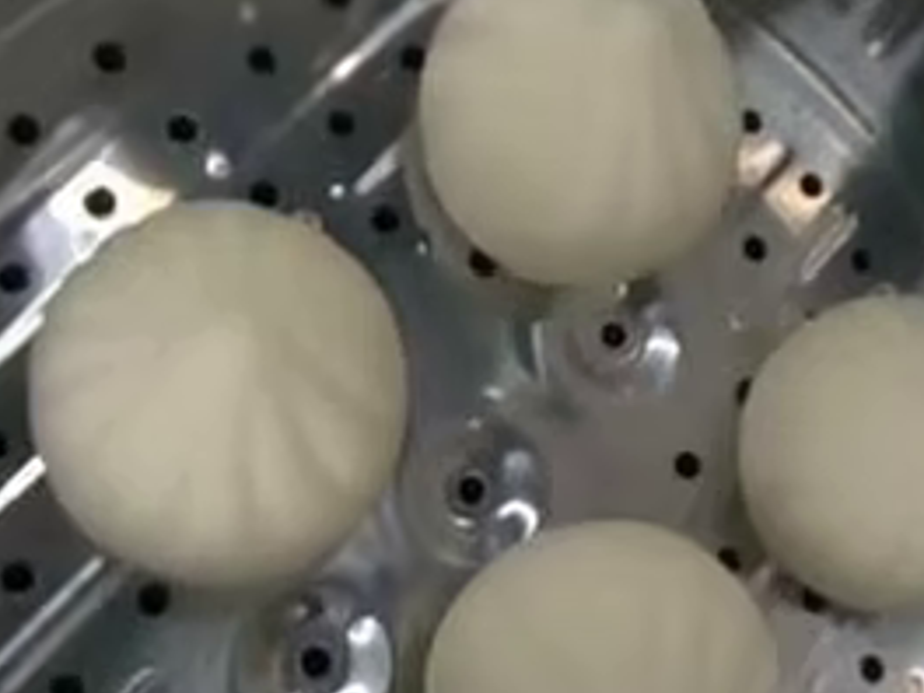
### Would you say the cream-white baozi located at column 218, row 386 is wider than 5 centimetres? Format: JSON
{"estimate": true}

### What's the z-distance of the cream-white baozi located at column 218, row 386 from the camera in cm? Round it. Format: JSON
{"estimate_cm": 21}

